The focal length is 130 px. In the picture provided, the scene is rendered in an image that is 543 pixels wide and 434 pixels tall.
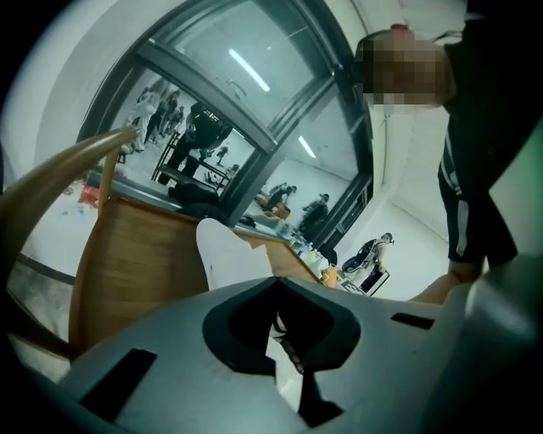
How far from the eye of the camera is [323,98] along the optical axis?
2.073ft

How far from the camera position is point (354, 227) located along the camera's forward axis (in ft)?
8.35

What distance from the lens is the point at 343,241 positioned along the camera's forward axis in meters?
2.59

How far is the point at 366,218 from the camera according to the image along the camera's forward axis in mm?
2433

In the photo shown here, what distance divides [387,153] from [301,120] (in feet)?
6.70

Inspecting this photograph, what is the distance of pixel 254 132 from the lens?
614mm

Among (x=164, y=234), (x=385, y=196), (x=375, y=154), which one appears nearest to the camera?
(x=164, y=234)

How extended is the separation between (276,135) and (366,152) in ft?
5.75

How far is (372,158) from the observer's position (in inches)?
56.57

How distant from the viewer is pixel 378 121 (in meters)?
1.03

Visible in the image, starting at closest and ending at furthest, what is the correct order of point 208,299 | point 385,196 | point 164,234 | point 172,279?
point 208,299 < point 172,279 < point 164,234 < point 385,196

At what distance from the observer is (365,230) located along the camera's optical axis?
2546mm

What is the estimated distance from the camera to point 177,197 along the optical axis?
74.3 centimetres

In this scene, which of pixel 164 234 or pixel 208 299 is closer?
pixel 208 299

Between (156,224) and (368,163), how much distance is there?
243.1 centimetres

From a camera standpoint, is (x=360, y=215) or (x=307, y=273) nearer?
(x=307, y=273)

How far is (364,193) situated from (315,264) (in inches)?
67.80

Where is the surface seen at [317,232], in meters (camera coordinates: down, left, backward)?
(0.262, -0.773, -2.103)

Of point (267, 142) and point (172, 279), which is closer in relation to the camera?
point (172, 279)

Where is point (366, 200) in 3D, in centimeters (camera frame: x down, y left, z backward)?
(-33.7, -197.4, -232.8)

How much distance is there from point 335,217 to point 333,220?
2.04 inches

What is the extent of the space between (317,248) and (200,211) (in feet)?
6.30

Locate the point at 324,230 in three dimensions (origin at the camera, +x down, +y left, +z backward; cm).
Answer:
(23.1, -87.9, -206.1)
